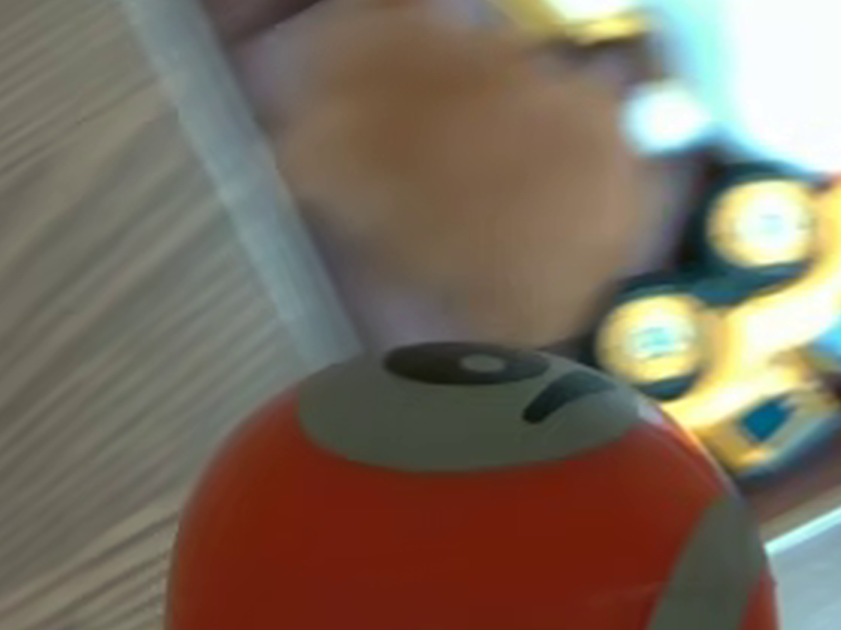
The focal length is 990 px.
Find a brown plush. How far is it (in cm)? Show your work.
Position in the image: (458, 159)
Edges: (304, 77), (630, 268)
Apparent size = √((630 − 304)² + (268 − 77)²) = 378 px
True size ≈ 9.7 cm
Depth = focal length × true size ÷ apparent size = 990 × 9.7 ÷ 378 = 25.4 cm
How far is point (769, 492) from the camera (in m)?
0.265
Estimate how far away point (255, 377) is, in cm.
32.7
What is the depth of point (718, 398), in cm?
26.3
